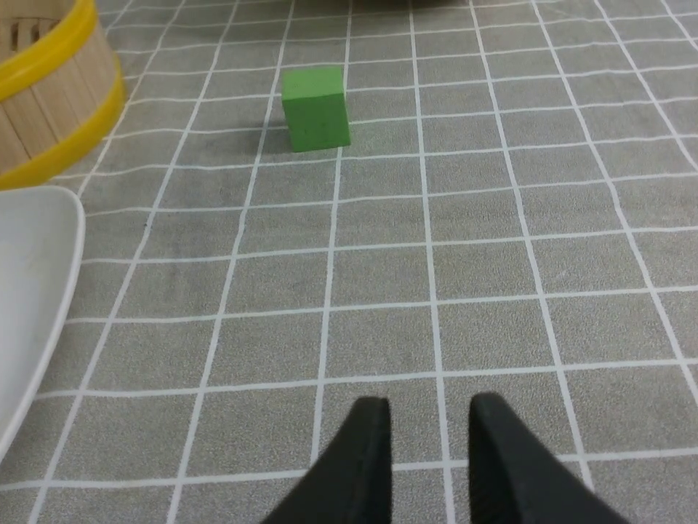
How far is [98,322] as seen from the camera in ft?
1.02

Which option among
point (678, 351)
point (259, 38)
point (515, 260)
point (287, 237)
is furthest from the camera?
point (259, 38)

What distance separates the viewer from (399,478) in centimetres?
23.4

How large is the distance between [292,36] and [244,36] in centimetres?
4.0

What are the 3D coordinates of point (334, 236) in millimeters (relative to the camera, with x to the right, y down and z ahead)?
(-8, -13, 339)

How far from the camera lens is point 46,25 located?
0.51 metres

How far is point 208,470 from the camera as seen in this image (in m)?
0.25

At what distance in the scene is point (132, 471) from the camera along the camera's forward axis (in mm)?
251

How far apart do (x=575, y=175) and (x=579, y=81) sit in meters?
0.11

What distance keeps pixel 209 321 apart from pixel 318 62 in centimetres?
25.5

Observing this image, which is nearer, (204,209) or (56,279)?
(56,279)

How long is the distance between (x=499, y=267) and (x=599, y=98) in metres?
0.17

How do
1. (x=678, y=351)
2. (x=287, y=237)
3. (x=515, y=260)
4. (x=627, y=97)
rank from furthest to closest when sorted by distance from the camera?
(x=627, y=97)
(x=287, y=237)
(x=515, y=260)
(x=678, y=351)

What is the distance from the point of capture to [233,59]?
50.5 cm

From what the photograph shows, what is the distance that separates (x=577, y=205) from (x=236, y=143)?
0.21 meters

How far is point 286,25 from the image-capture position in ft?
1.78

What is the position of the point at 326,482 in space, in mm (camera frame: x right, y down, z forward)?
(-3, 29, 85)

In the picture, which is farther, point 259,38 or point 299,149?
point 259,38

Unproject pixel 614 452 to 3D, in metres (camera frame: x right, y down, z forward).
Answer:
(0.095, 0.068, 0.230)

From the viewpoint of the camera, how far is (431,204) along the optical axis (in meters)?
0.35

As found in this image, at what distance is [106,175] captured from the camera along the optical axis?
1.325 ft

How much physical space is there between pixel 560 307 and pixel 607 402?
5.2 cm
